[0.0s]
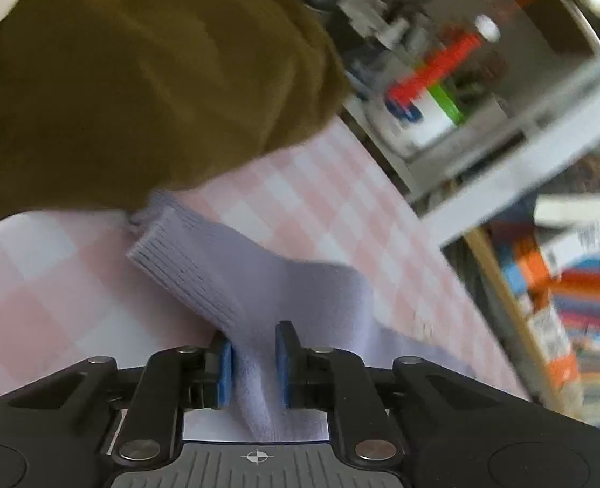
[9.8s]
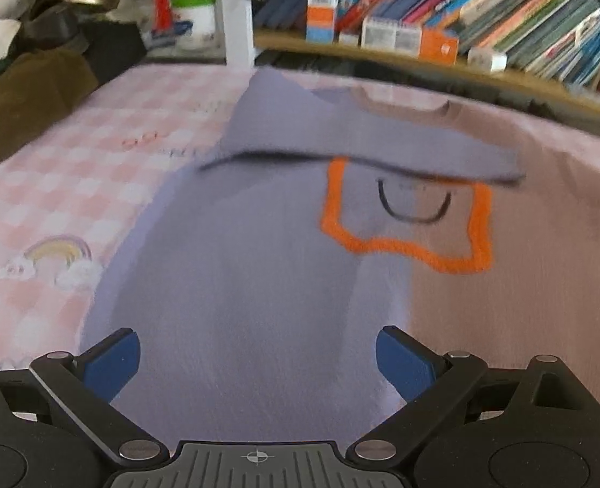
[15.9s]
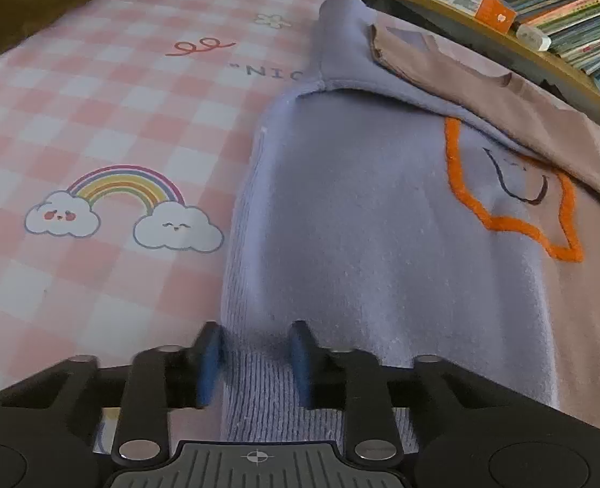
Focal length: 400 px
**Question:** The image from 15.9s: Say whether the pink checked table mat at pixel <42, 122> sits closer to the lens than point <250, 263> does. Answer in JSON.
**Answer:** {"estimate": false}

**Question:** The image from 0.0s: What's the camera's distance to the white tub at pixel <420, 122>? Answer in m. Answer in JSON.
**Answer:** {"estimate_m": 0.441}

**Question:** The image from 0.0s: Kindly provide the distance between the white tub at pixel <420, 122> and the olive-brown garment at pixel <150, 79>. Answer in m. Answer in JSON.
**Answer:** {"estimate_m": 0.367}

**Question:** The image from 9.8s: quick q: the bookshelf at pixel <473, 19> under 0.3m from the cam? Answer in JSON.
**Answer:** {"estimate": false}

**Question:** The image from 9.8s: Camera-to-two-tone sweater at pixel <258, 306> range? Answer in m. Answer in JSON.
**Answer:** {"estimate_m": 0.235}

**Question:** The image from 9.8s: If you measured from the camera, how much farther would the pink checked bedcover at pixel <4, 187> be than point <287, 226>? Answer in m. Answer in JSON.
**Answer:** {"estimate_m": 0.046}

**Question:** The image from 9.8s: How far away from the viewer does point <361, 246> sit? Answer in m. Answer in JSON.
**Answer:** {"estimate_m": 0.276}

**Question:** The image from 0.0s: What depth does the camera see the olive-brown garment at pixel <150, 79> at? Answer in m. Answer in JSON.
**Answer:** {"estimate_m": 0.142}

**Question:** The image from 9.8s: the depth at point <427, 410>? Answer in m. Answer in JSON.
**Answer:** {"estimate_m": 0.073}

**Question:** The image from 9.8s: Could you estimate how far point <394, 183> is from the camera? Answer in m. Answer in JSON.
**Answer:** {"estimate_m": 0.326}

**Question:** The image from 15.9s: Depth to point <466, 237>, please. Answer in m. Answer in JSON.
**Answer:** {"estimate_m": 0.231}

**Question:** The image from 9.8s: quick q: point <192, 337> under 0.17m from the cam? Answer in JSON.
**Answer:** {"estimate": false}

